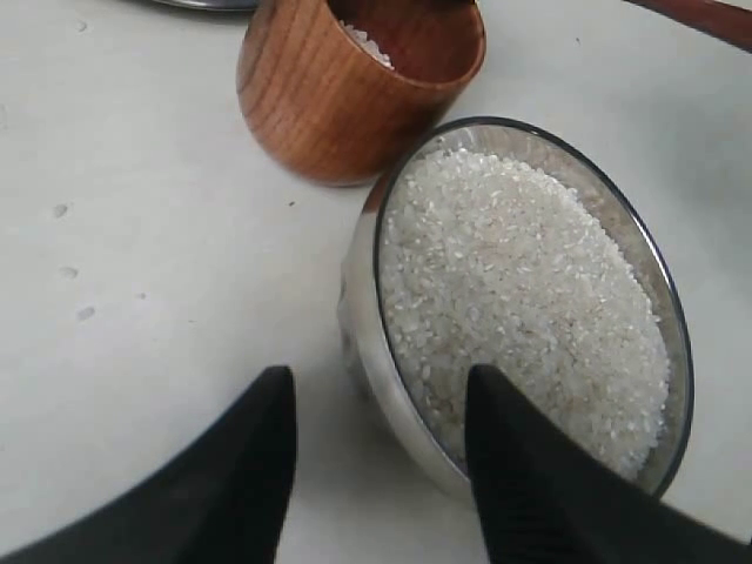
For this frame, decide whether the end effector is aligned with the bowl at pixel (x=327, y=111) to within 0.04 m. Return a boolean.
false
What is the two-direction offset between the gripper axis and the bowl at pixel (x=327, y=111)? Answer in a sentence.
The sideways and vertical offset from the gripper's axis to the bowl at pixel (x=327, y=111) is 0.017 m left and 0.050 m up.
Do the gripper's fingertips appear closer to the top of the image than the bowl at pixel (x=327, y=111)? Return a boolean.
False.
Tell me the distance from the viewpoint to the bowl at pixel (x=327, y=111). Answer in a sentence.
The camera is 0.185 m from the bowl at pixel (x=327, y=111).
